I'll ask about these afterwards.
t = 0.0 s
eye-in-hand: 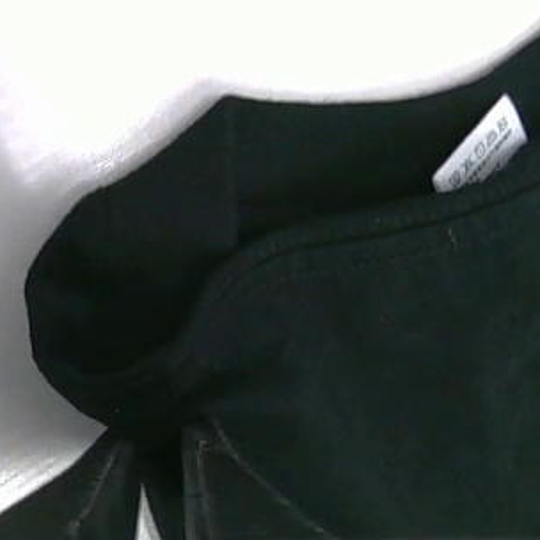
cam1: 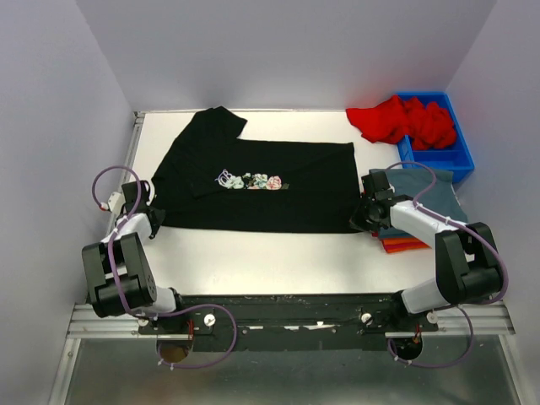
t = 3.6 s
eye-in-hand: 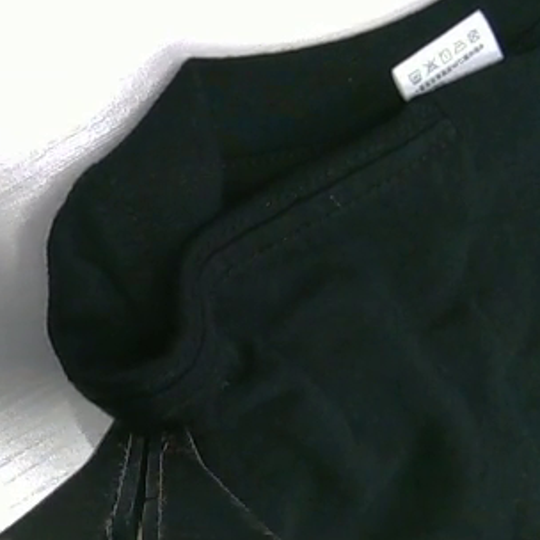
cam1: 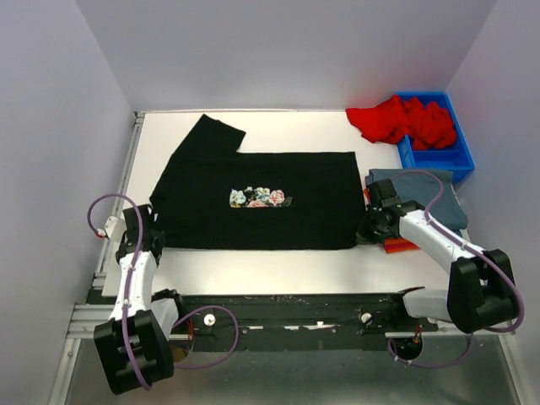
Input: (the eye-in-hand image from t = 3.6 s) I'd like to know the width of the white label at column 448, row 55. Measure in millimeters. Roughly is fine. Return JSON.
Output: {"answer_mm": 10}
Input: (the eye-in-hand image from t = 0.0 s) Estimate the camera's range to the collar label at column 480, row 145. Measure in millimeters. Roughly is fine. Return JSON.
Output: {"answer_mm": 156}
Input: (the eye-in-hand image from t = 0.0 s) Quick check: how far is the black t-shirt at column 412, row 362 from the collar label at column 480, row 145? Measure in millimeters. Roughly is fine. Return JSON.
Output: {"answer_mm": 52}
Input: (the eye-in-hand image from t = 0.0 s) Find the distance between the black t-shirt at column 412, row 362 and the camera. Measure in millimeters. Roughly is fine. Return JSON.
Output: {"answer_mm": 163}
